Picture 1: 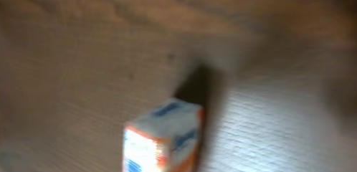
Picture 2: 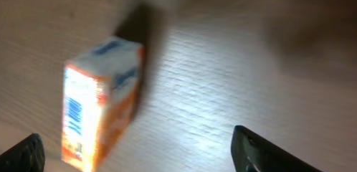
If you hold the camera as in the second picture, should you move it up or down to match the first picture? up
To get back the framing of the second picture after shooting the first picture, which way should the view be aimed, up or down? down
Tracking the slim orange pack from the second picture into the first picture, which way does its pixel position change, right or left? right
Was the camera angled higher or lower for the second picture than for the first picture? lower
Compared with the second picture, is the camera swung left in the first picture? yes
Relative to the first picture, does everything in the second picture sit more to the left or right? left
